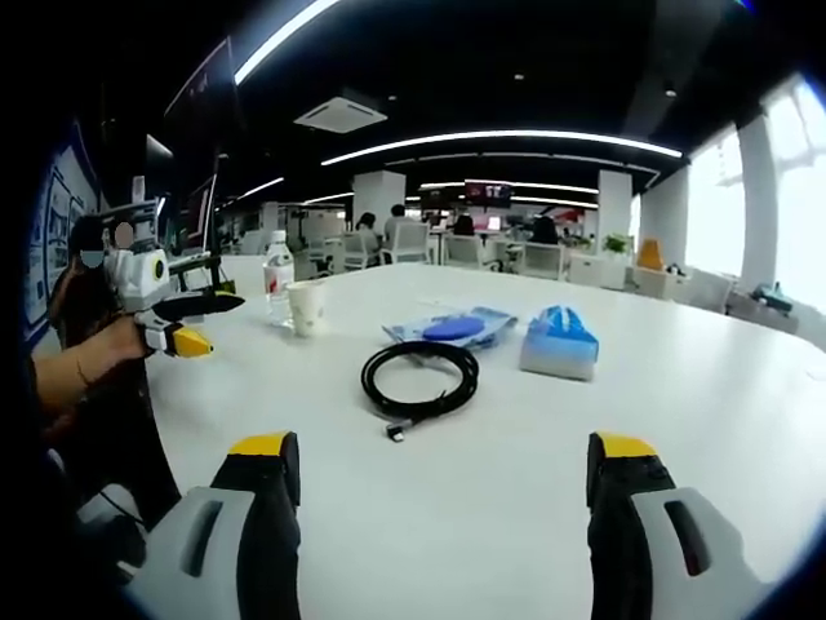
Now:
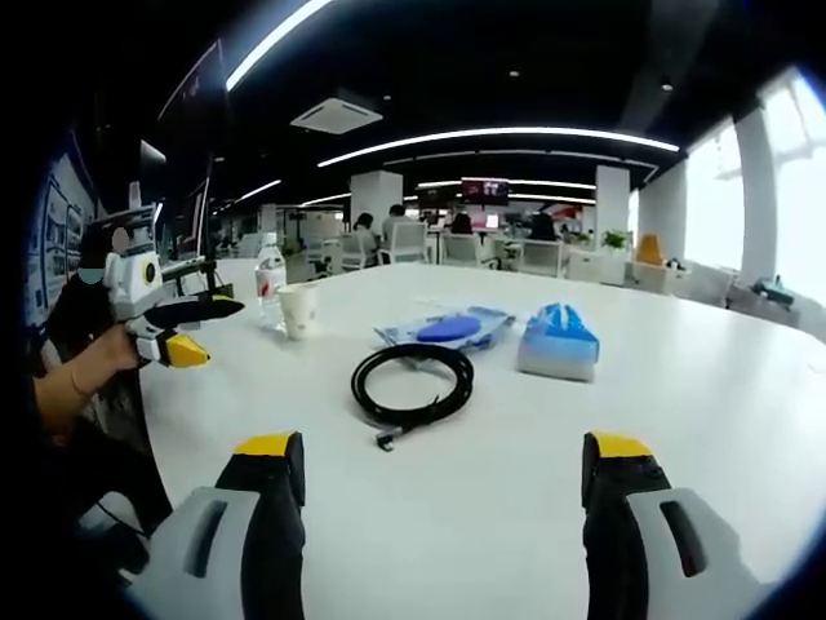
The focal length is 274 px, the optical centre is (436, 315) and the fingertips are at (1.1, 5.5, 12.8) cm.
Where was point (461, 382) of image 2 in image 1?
[467, 378]
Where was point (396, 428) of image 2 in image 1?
[406, 420]
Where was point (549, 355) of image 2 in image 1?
[550, 355]
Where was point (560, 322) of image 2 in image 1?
[561, 323]
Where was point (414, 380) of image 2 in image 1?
[422, 375]
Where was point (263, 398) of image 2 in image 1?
[272, 391]
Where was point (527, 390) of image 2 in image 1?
[529, 388]
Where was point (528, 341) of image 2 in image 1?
[530, 341]
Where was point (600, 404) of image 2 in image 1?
[600, 404]
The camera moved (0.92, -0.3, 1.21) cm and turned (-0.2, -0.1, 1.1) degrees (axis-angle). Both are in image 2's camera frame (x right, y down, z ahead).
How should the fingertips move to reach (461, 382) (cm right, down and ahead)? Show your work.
In image 1: (467, 378)
Lens distortion: small
With the camera's turn undone = (467, 378) rotated by (0.2, 0.1, -1.1) degrees = (469, 376)
Shift in x = 469 − 461 = 8 px, too small to triangulate
Depth by eye ≈ 27.5 cm
Right of the camera = (x − centre x) × depth ÷ focal length = (461 − 436) × 27.5 ÷ 274 = 2.5 cm
Down from the camera = (y − centre y) × depth ÷ focal length = (382 − 315) × 27.5 ÷ 274 = 6.7 cm
Offset = (right, down, depth) − fingertips = (2.5, 6.7, 27.5) − (1.1, 5.5, 12.8) = (1.4, 1.2, 14.7) cm
If I closed now, would that point be between the fingertips? no
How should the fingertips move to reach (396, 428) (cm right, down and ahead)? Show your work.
In image 1: (406, 420)
Lens distortion: small
With the camera's turn undone = (406, 420) rotated by (0.2, 0.1, -1.1) degrees = (409, 419)
Shift in x = 409 − 396 = 13 px
Pixels from centre = 409 − 436 = -27 px
Depth = (focal length × move right − pixels from centre × move ahead) ÷ shift = (274 × 0.92 − (-27) × 1.21) ÷ 13 = (252.08 − (-32.67)) ÷ 13 = 284.75 ÷ 13 = 21.9 cm
Right of the camera ≈ -3.4 cm
Down from the camera ≈ 9.6 cm
Offset = (right, down, depth) − fingertips = (-3.4, 9.6, 21.9) − (1.1, 5.5, 12.8) = (-4.5, 4.1, 9.1) cm
If I closed now, would that point be between the fingertips? no
